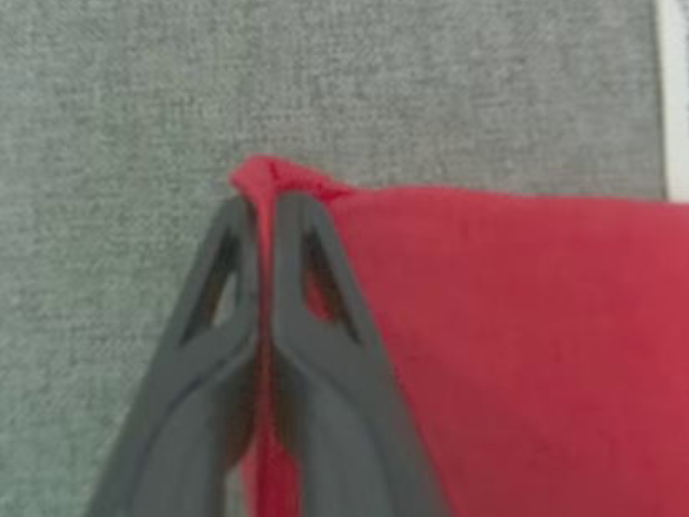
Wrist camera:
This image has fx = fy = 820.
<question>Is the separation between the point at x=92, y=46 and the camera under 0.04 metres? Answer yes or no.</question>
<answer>No</answer>
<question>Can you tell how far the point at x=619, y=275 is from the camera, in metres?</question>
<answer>About 0.105 metres</answer>
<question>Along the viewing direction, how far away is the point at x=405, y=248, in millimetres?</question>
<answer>About 105 millimetres</answer>
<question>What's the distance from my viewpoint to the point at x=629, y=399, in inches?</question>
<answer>About 4.0 inches</answer>
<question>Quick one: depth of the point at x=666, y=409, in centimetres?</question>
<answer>About 10.3 centimetres</answer>
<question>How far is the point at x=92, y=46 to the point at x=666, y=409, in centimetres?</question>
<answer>About 8.7 centimetres</answer>
